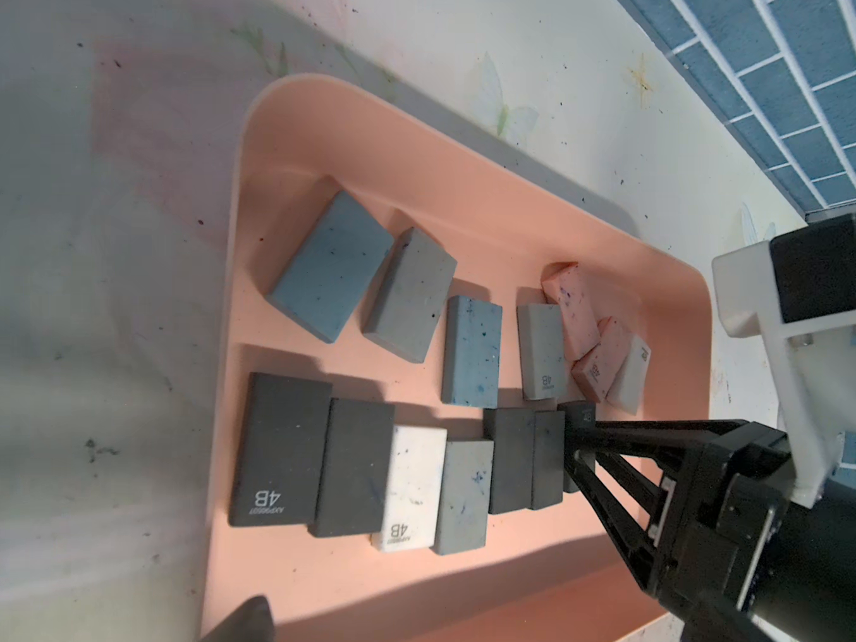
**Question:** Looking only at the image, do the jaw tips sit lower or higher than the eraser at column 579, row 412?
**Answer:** Lower

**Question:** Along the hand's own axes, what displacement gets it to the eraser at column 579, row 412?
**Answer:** Right 5.2 centimeters, down 3.8 centimeters and forward 12.7 centimeters

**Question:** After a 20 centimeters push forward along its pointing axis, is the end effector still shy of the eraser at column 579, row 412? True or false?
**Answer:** False

